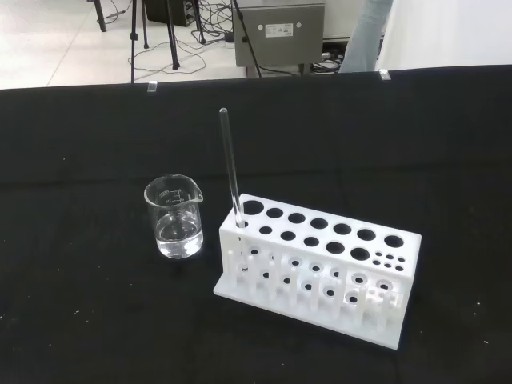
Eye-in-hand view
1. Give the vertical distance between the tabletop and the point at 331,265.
The point at 331,265 is 7.5 cm above the tabletop.
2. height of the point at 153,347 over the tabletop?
Measured up from the tabletop, the point at 153,347 is at 0.0 cm.
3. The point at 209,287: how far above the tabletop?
The point at 209,287 is 0.0 cm above the tabletop.
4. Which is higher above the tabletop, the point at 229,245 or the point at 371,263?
The one that's higher is the point at 371,263.
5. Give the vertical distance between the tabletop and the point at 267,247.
Relative to the tabletop, the height of the point at 267,247 is 7.3 cm.
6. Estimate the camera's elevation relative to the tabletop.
The camera is 50.0 cm above the tabletop.
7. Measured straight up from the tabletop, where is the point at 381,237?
Measured up from the tabletop, the point at 381,237 is at 8.8 cm.
